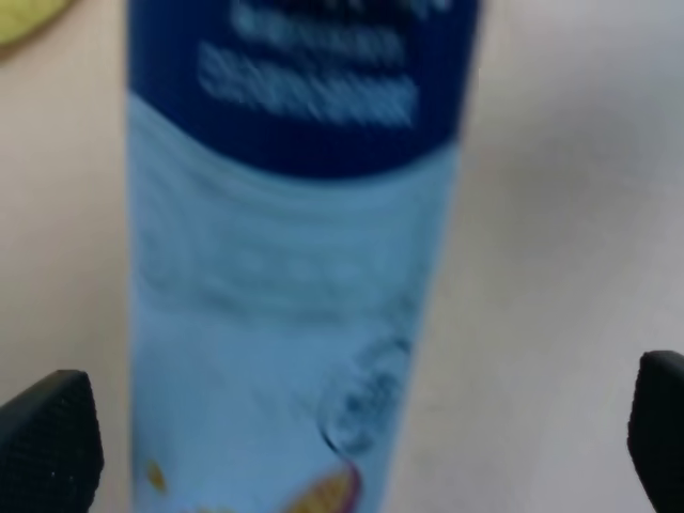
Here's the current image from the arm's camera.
Input: From the camera, how far is point [431, 329]? I need it in m.
Output: Depth: 0.365 meters.
Input: From the camera, how far is point [507, 316]? I need it in m.
Output: Depth: 0.361 meters.
Input: From the camera, how far is point [87, 311]? I need it in m.
Output: Depth: 0.399 meters.
Input: From the camera, how far is point [584, 164]? I need it in m.
Output: Depth: 0.371 meters.
Input: From the camera, how far is point [492, 84]? I need it in m.
Output: Depth: 0.388 meters.
